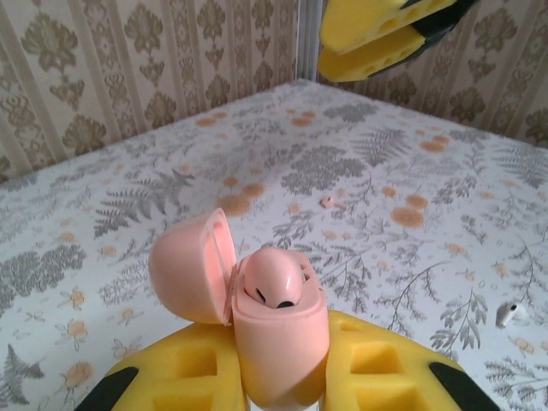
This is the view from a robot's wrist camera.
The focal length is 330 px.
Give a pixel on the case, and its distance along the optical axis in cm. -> (277, 342), 6.2cm
